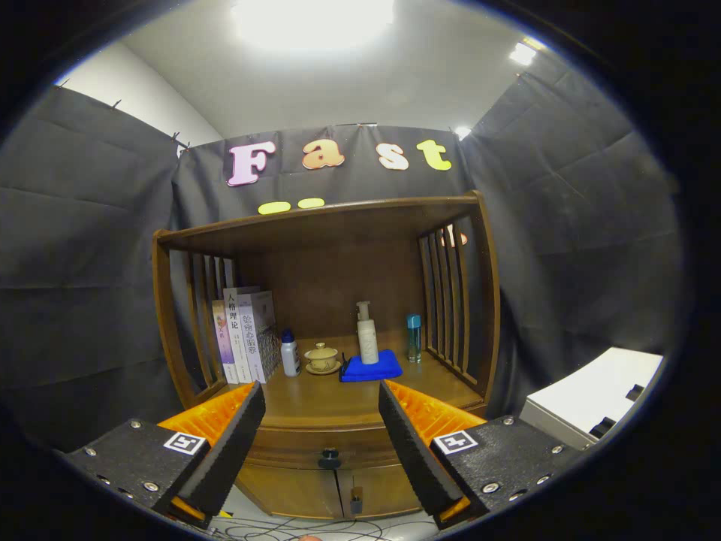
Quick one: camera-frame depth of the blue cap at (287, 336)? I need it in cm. 53.7 cm
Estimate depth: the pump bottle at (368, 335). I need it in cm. 57.9 cm
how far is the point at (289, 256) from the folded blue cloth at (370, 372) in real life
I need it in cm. 40.8 cm
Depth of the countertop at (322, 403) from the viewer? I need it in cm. 40.4 cm
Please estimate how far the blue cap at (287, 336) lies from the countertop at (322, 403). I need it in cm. 20.3 cm
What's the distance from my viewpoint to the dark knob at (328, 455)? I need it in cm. 29.7 cm
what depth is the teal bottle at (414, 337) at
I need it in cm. 57.7 cm
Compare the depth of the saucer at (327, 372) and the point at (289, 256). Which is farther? The point at (289, 256)
